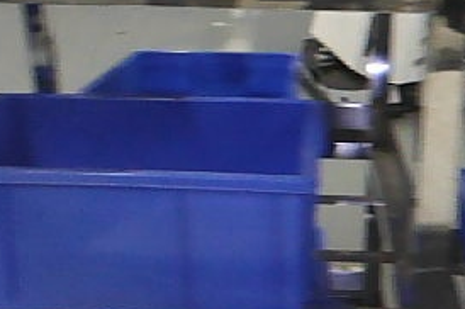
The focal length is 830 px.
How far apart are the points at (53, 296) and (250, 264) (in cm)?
22.3
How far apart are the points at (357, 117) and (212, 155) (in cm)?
50.3
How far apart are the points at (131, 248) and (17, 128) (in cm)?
40.0
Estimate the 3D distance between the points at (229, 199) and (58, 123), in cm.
43.1
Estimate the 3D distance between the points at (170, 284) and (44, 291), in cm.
14.0
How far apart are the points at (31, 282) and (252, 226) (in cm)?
25.3
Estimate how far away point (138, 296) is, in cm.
91.4
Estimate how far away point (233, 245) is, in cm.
89.3
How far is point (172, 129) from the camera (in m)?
1.20
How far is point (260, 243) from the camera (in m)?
0.89
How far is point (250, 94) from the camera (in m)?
1.63
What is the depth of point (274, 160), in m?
1.19
